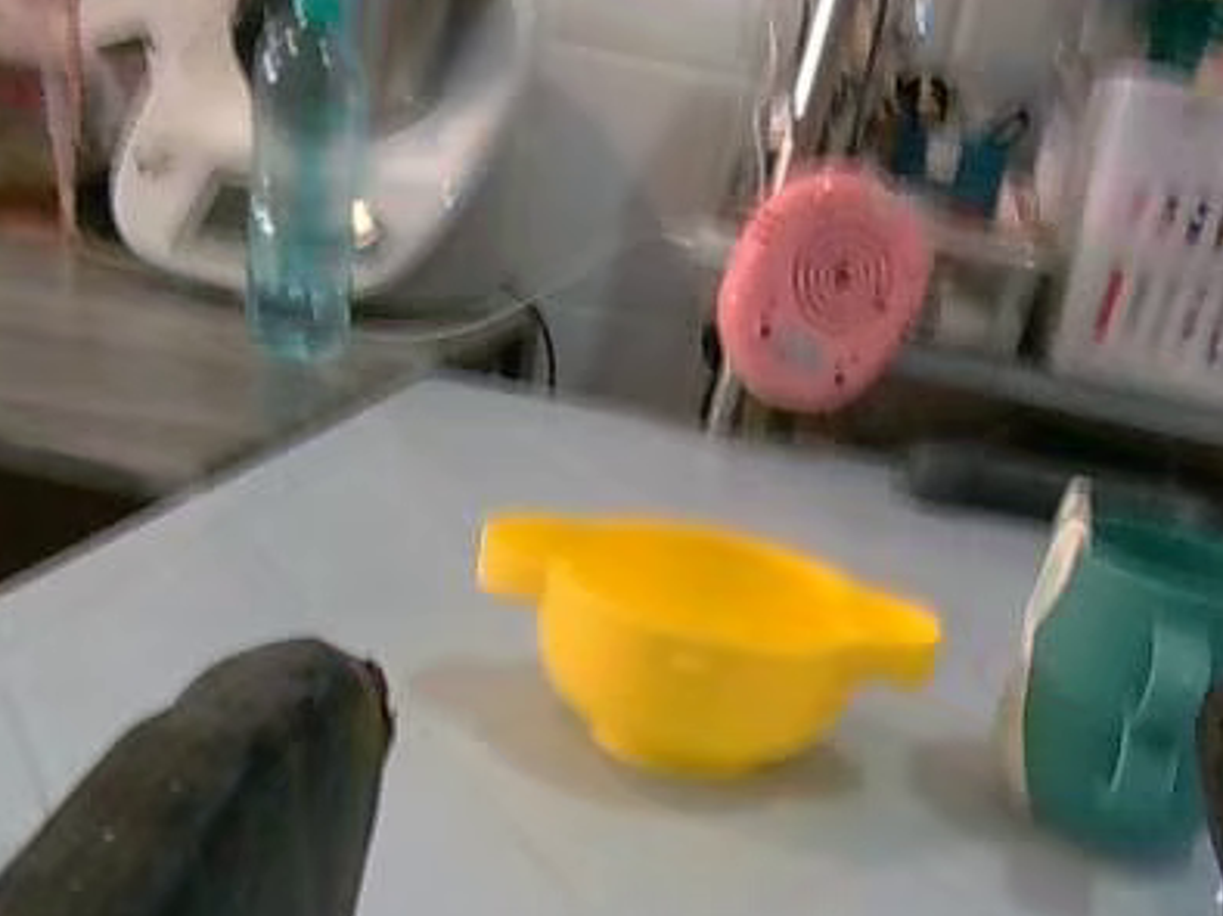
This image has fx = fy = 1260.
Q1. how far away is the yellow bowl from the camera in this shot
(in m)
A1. 0.341

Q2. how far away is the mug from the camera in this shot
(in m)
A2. 0.340

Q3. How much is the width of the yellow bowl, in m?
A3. 0.116

